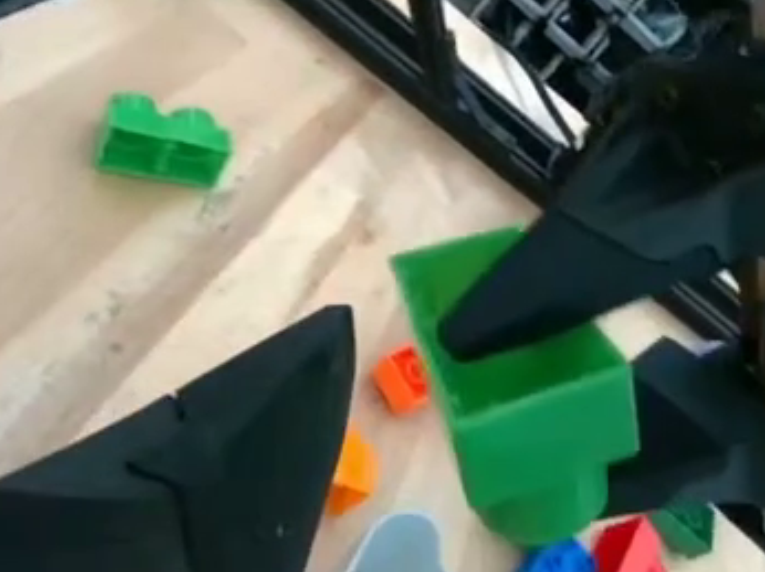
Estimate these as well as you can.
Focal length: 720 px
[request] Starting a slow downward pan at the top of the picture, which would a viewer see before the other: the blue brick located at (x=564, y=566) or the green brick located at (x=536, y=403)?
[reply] the green brick
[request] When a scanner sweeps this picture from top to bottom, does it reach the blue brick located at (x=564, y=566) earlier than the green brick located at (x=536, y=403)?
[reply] no
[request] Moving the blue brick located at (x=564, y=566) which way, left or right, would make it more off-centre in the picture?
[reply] right
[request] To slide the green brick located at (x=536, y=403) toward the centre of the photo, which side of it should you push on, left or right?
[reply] right
